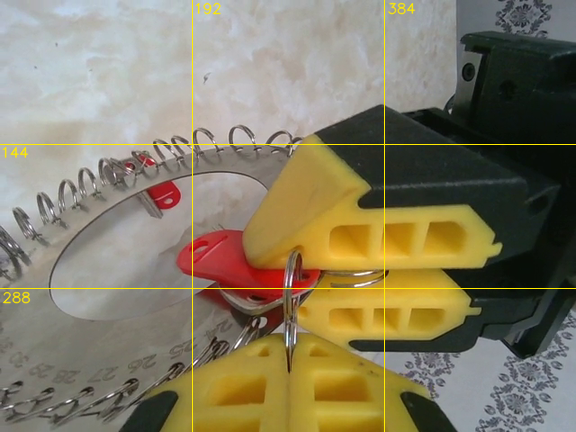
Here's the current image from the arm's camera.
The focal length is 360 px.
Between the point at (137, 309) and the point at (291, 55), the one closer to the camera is the point at (137, 309).
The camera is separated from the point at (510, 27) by 54 cm.
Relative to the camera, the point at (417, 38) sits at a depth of 45 cm.
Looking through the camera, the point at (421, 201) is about 8 cm away.
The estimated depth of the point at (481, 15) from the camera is 55 cm.
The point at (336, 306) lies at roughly 10 cm from the camera.
